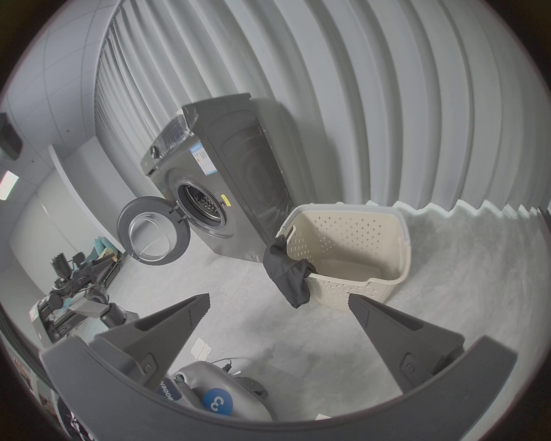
Roughly how far is the spot at pixel <229, 181> from the spot at pixel <269, 158> in the actual scene? Use mm. Use a full sentence.
=> The Euclidean distance from the spot at pixel <229, 181> to the spot at pixel <269, 158> measures 319 millimeters.
What's the camera depth reading for the spot at pixel <173, 104>? Use mm. Use a full sentence.
=> The spot at pixel <173, 104> appears at a camera distance of 888 millimeters.
Say which is nearer to the lens: the spot at pixel <325, 346> or the spot at pixel <144, 165>. Use a full sentence.
=> In this photo, of the spot at pixel <325, 346> and the spot at pixel <144, 165>, the one closer to the camera is the spot at pixel <325, 346>.
What's the distance from my viewpoint to the spot at pixel <379, 137>? Use mm. Use a full sentence.
=> The depth of the spot at pixel <379, 137> is 573 millimeters.
